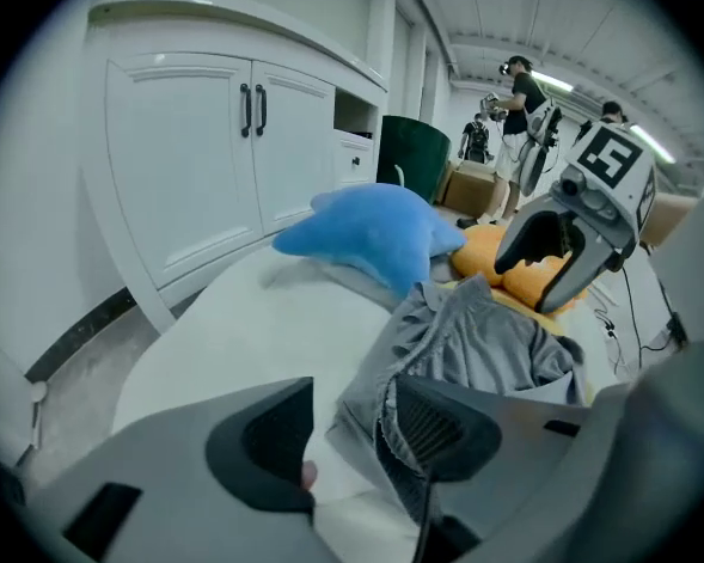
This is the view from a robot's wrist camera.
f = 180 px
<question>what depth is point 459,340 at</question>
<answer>151 mm</answer>
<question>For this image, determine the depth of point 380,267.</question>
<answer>261 mm</answer>
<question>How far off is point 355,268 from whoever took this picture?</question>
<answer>353 mm</answer>
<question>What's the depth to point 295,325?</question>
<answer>247 mm</answer>
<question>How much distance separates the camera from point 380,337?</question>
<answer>211 mm</answer>
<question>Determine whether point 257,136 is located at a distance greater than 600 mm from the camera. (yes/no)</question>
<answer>No</answer>
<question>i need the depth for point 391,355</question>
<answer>182 mm</answer>
